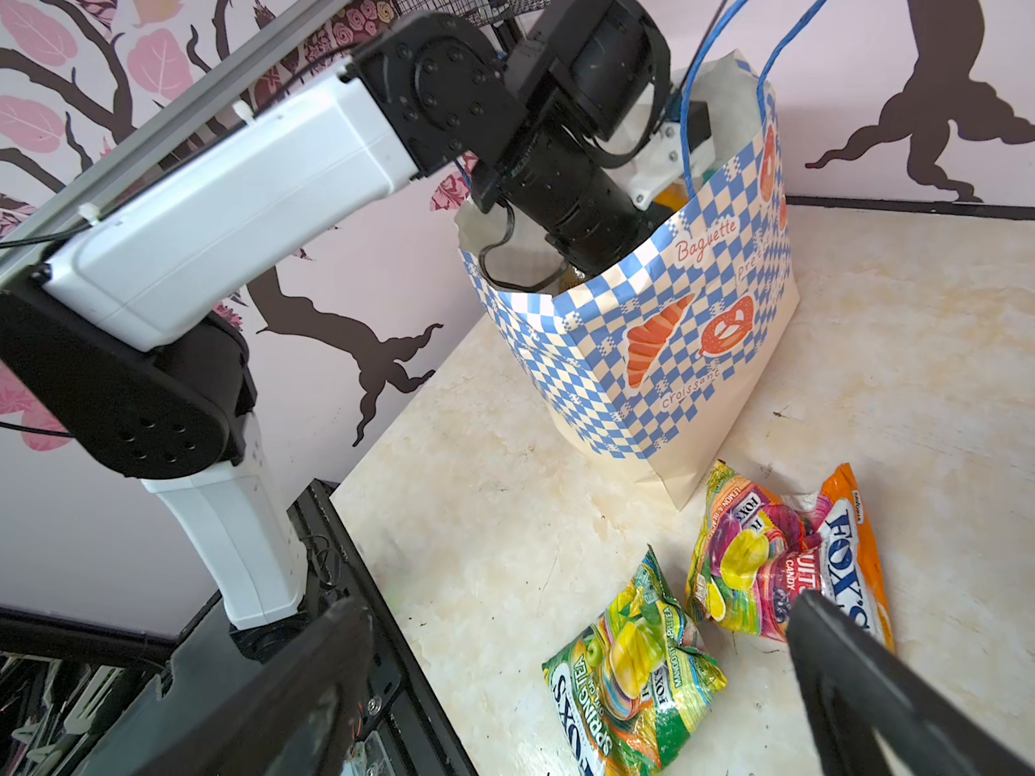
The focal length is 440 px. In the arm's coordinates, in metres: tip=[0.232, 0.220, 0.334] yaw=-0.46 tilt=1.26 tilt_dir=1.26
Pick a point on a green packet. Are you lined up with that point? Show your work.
Green packet: pixel (632, 680)
Spot straight below the gripper: (769, 750)
Gap right in the picture ≈ -0.083 m
Gap up in the picture ≈ 0.038 m
Picture right, in the arm's axes = (cos(yaw), sin(yaw)) = (cos(-0.46), sin(-0.46)) = (0.896, -0.444)
Picture up, in the arm's axes = (-sin(yaw), cos(yaw)) = (0.444, 0.896)
Move = gap right × picture right + gap up × picture up = -0.083 × (0.896, -0.444) + 0.038 × (0.444, 0.896) = (-0.057, 0.071) m
New position = tip + move = (0.232, 0.220) + (-0.057, 0.071) = (0.175, 0.291) m
Distance to move = √((-0.057)² + 0.071²) = 0.091 m
Lined up (within 0.02 m)? 0.091 ≥ 0.02, so no
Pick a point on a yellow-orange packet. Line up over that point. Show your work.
Yellow-orange packet: pixel (852, 580)
Spot straight below the gripper: (769, 750)
Gap right in the picture ≈ 0.086 m
Gap up in the picture ≈ 0.081 m
Picture right, in the arm's axes = (cos(yaw), sin(yaw)) = (cos(-0.46), sin(-0.46)) = (0.896, -0.444)
Picture up, in the arm's axes = (-sin(yaw), cos(yaw)) = (0.444, 0.896)
Move = gap right × picture right + gap up × picture up = 0.086 × (0.896, -0.444) + 0.081 × (0.444, 0.896) = (0.113, 0.034) m
New position = tip + move = (0.232, 0.220) + (0.113, 0.034) = (0.345, 0.254) m
Distance to move = √(0.113² + 0.034²) = 0.118 m
Already lined up (within 0.02 m)? 0.118 ≥ 0.02, so no
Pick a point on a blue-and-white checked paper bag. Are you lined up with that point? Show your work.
Blue-and-white checked paper bag: pixel (714, 257)
Spot straight below the gripper: (769, 750)
Gap right in the picture ≈ 0.060 m, after correcting for the viewing angle (in raw pixels, the point is left of the landing spot)
Gap up in the picture ≈ 0.213 m
Picture right, in the arm's axes = (cos(yaw), sin(yaw)) = (cos(-0.46), sin(-0.46)) = (0.896, -0.444)
Picture up, in the arm's axes = (-sin(yaw), cos(yaw)) = (0.444, 0.896)
Move = gap right × picture right + gap up × picture up = 0.060 × (0.896, -0.444) + 0.213 × (0.444, 0.896) = (0.148, 0.164) m
New position = tip + move = (0.232, 0.220) + (0.148, 0.164) = (0.380, 0.384) m
Distance to move = √(0.148² + 0.164²) = 0.221 m
Lined up (within 0.02 m)? 0.221 ≥ 0.02, so no
